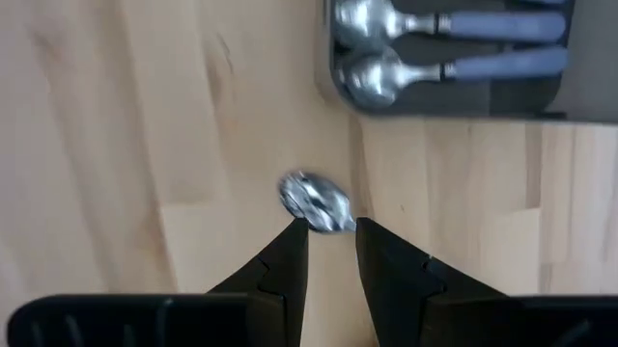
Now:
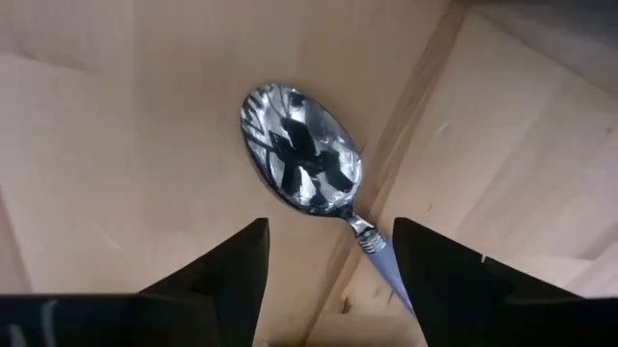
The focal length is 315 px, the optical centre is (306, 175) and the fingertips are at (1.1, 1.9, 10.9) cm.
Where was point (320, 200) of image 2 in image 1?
[336, 225]
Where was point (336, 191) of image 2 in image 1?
[341, 217]
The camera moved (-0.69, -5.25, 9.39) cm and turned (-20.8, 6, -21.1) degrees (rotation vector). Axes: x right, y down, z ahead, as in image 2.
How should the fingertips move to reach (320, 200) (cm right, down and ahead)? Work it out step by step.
In image 1: (336, 225)
Lens distortion: small
Without the rotation = (336, 225) rotated by (20.8, -6, 21.1) degrees = (304, 113)
Shift in y = 113 - 200 = -87 px
Pixels from centre = 113 - 175 = -62 px
Depth = (focal length * move down - pixels from centre * move ahead) / shift = (315 * (-5.25) - (-62) * 9.39) / (-87) = (-1653.75 - (-582.18)) / (-87) = -1071.57 / (-87) = 12.3 cm
Right of the camera = (x - centre x) * depth / focal length = (320 - 306) * 12.3 / 315 = 0.5 cm
Down from the camera = (y - centre y) * depth / focal length = (200 - 175) * 12.3 / 315 = 1.0 cm
Offset = (right, down, depth) - fingertips = (0.5, 1.0, 12.3) - (1.1, 1.9, 10.9) = (-0.6, -0.9, 1.4) cm
Would the fingertips close on that exact spot? no
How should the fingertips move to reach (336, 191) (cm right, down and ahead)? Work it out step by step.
In image 1: (341, 217)
Lens distortion: small
Without the rotation = (341, 217) rotated by (20.8, -6, 21.1) degrees = (312, 108)
Shift in y = 108 - 191 = -83 px
Pixels from centre = 108 - 175 = -67 px
Depth = (focal length * move down - pixels from centre * move ahead) / shift = (315 * (-5.25) - (-67) * 9.39) / (-83) = (-1653.75 - (-629.13)) / (-83) = -1024.62 / (-83) = 12.3 cm
Right of the camera = (x - centre x) * depth / focal length = (336 - 306) * 12.3 / 315 = 1.2 cm
Down from the camera = (y - centre y) * depth / focal length = (191 - 175) * 12.3 / 315 = 0.6 cm
Offset = (right, down, depth) - fingertips = (1.2, 0.6, 12.3) - (1.1, 1.9, 10.9) = (0.1, -1.3, 1.4) cm
Would the fingertips close on that exact spot? no
